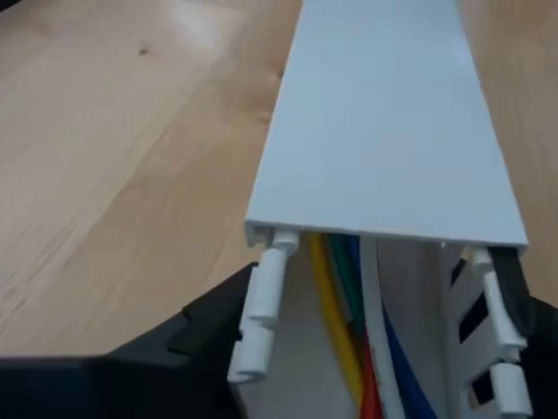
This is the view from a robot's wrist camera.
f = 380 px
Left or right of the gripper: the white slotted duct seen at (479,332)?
right
